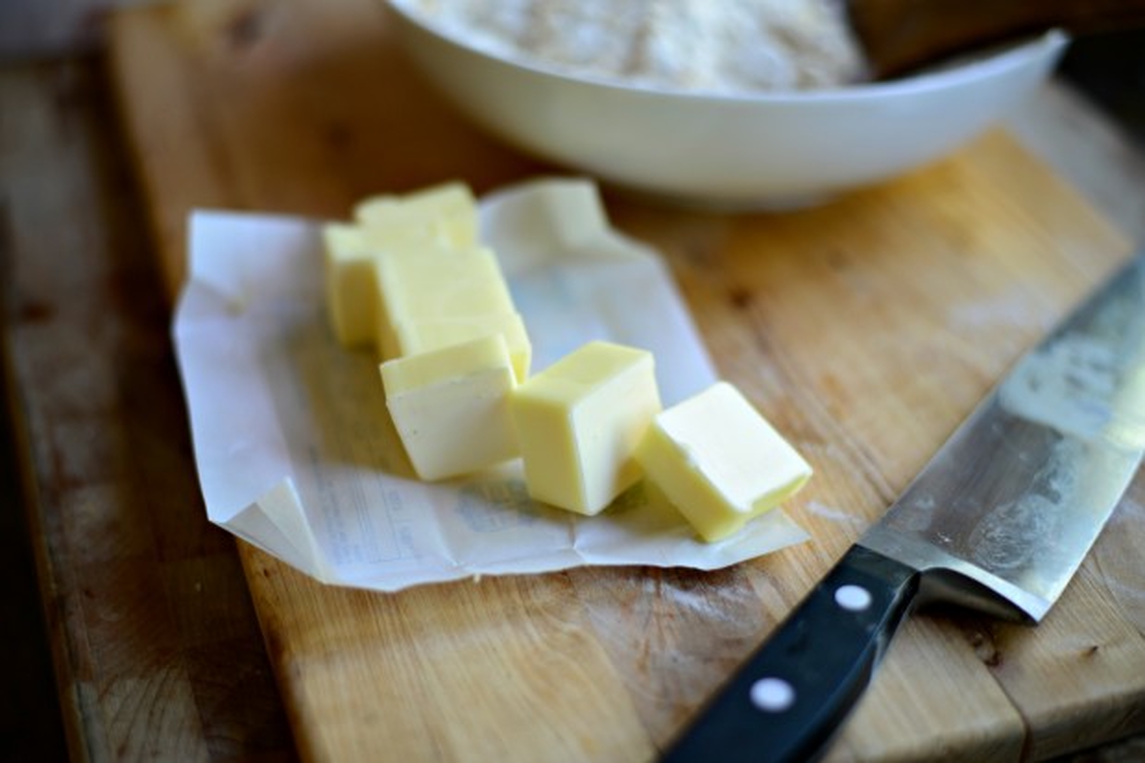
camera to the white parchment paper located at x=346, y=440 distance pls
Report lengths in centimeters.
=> Its depth is about 44.9 centimeters.
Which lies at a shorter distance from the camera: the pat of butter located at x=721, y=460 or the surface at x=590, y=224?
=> Pretty sure it's the pat of butter located at x=721, y=460.
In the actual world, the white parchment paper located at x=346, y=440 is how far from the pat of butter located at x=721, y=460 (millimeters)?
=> They're about 91 millimeters apart.
